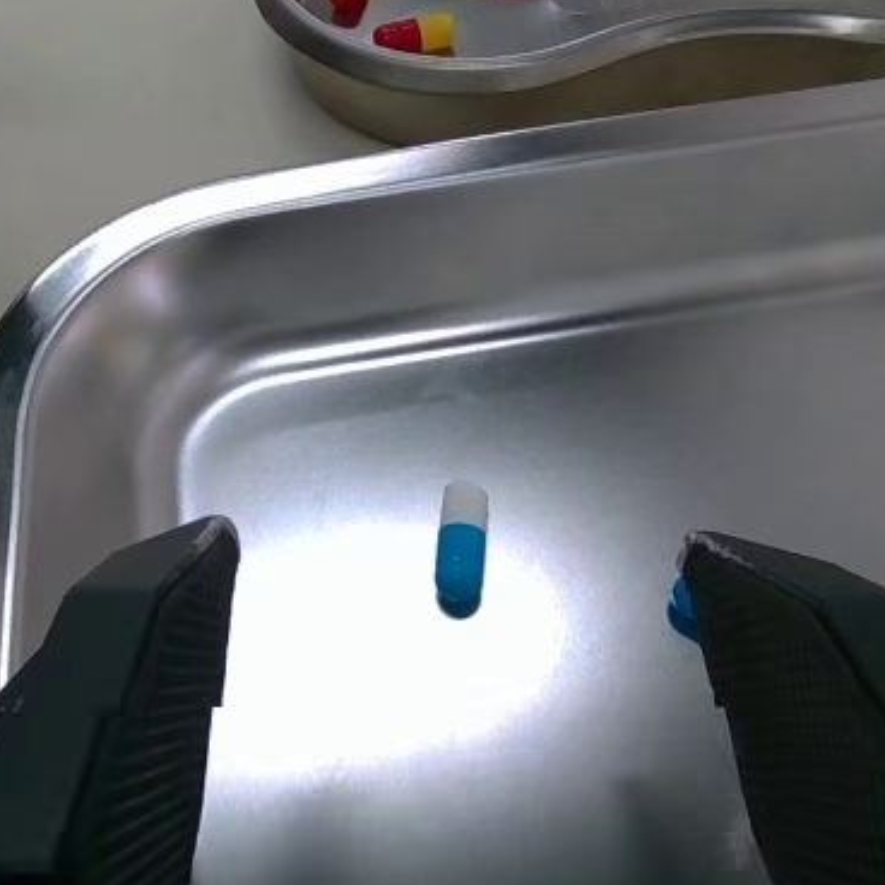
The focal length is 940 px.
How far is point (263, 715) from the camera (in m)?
0.14
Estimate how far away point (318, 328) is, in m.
0.17
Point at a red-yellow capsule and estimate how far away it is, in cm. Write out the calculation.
Position in the image: (429, 30)
Edges: (376, 32), (453, 32)
Apparent size = 453 - 376 = 77 px
Physical size ≈ 1.9 cm
Depth = focal length × physical size / apparent size = 940 × 1.9 / 77 = 23.2 cm
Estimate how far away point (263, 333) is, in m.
0.17
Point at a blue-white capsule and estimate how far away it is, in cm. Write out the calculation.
Position in the image: (467, 508)
Edges: (455, 616), (467, 482)
Apparent size = √((467 - 455)² + (616 - 482)²) = 135 px
Physical size ≈ 2.3 cm
Depth = focal length × physical size / apparent size = 940 × 2.3 / 135 = 16.0 cm
